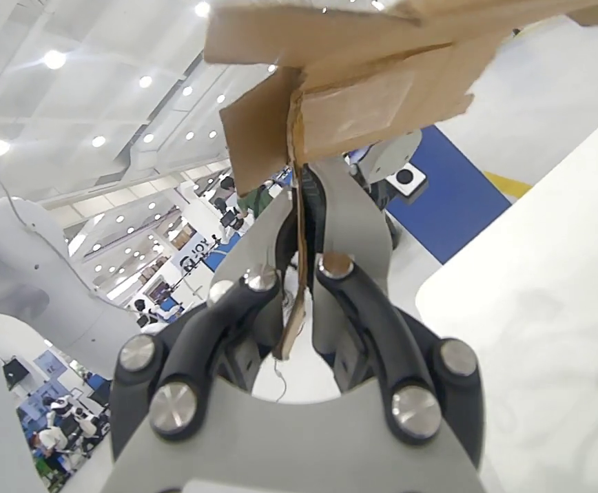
- Give the 3D distance separating point (58,244) and point (153,340). Use cm. Digits only.
= 44.1
- Give the 3D distance separating point (90,225) and point (489,380). Use cm. Digits only.
= 651.4
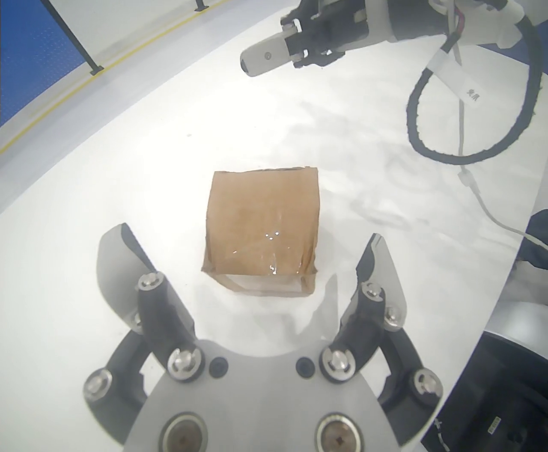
- Give the 3D distance separating point (285,221) and point (122,23). Use cm. Digits only.
= 328.9
- Give the 3D distance separating point (366,90) and point (159,37). Use cm. Digits only.
= 307.5
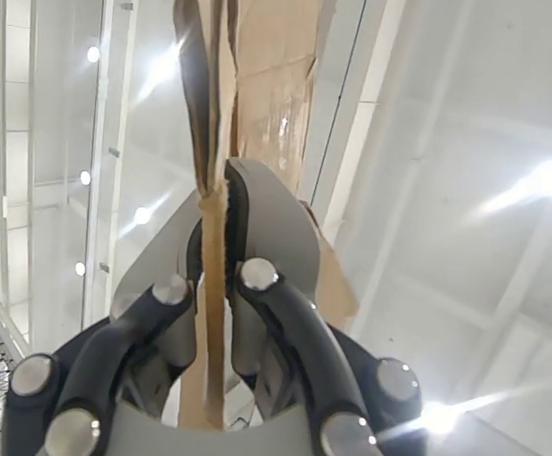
- Give the 3D distance separating point (426,355) and point (508,323). Use cm. Digits only.
= 86.1
- Give the 3D distance separating point (487,362) and point (341,125). Use cm. Digits only.
= 259.9
